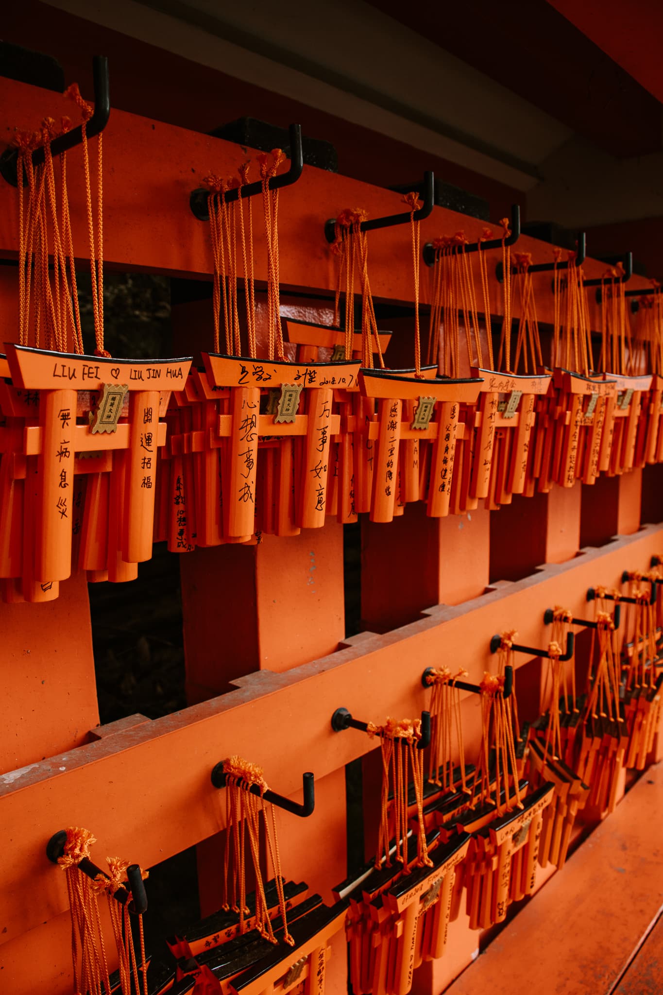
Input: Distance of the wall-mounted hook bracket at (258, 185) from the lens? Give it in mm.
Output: Approximately 666 millimeters.
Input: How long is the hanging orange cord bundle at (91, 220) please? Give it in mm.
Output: Approximately 168 millimeters.
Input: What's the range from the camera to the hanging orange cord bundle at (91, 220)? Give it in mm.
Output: Approximately 580 millimeters.
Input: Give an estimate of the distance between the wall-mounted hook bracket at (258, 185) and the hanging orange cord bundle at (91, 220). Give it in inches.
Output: Approximately 5.4 inches.
